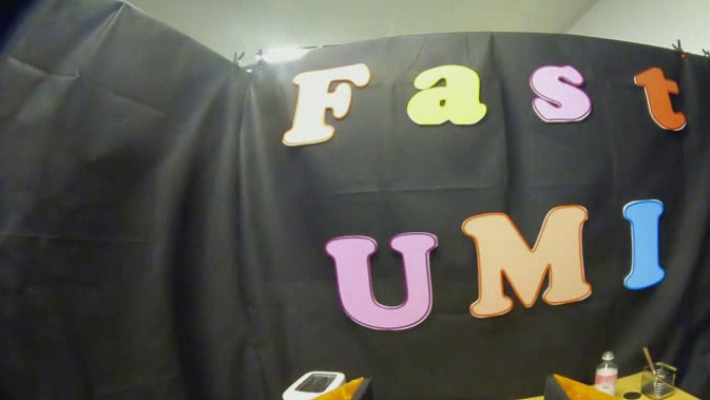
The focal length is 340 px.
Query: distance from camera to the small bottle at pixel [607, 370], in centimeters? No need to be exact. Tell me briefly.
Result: The small bottle at pixel [607, 370] has a depth from the camera of 54 cm.
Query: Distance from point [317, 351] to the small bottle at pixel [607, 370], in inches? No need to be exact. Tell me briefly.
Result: Measured in 3D, the distance from the small bottle at pixel [607, 370] to point [317, 351] is 31 in.
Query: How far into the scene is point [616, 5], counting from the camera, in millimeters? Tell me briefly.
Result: From the lens, point [616, 5] is about 1106 mm away.
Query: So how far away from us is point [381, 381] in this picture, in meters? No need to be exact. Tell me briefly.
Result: Point [381, 381] is at a depth of 0.82 m.
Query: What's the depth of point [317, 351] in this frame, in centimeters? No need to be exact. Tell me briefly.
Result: The depth of point [317, 351] is 88 cm.
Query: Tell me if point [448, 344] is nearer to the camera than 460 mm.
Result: Nope.
